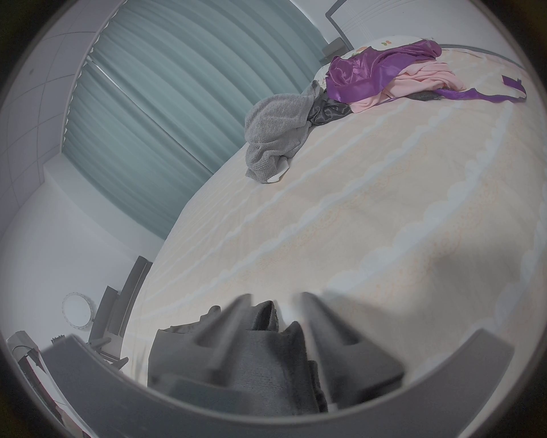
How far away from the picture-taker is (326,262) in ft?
0.362

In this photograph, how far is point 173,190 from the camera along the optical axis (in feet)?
5.216

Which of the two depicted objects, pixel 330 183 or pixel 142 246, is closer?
pixel 330 183

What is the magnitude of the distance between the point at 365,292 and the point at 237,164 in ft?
2.212

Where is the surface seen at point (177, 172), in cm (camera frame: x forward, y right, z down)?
(144.7, -108.2, -52.5)

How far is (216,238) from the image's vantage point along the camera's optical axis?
11.03 inches

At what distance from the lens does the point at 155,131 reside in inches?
44.11

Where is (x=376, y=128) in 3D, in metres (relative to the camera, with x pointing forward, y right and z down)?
(0.160, 0.143, -0.126)

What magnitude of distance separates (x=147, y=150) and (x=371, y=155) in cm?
197.3

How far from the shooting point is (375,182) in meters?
0.119

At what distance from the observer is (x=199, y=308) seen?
0.184 meters

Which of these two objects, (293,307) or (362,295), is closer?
(362,295)

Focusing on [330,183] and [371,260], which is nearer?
[371,260]

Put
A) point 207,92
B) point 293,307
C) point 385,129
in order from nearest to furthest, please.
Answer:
1. point 293,307
2. point 385,129
3. point 207,92

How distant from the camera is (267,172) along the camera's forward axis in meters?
0.250

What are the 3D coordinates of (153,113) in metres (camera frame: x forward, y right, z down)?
(0.994, -1.176, -1.037)

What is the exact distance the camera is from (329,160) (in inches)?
7.44

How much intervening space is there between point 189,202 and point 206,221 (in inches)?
40.46

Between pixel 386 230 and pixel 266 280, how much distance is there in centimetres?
11.3

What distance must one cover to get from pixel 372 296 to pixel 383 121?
228 millimetres

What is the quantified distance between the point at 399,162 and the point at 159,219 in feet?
8.203

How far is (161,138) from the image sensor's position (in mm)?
1176

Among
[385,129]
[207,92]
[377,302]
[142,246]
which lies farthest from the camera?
[142,246]
